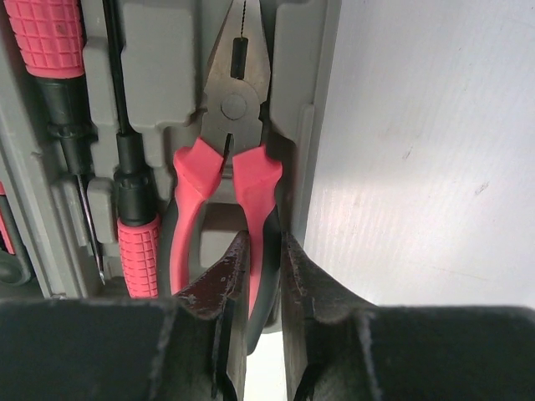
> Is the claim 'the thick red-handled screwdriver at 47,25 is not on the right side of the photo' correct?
yes
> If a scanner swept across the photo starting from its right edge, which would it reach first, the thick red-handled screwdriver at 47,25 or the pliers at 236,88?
the pliers
